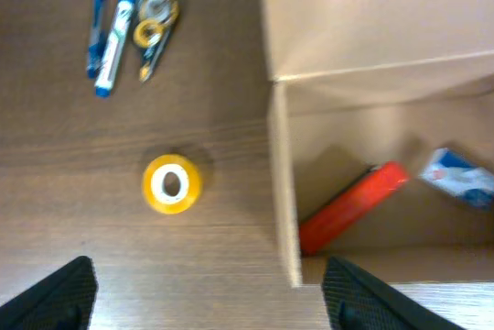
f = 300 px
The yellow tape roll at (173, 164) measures 5.7 centimeters across.
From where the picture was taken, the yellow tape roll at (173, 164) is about 28.7 centimeters away.
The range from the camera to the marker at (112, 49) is 30.8 centimeters.
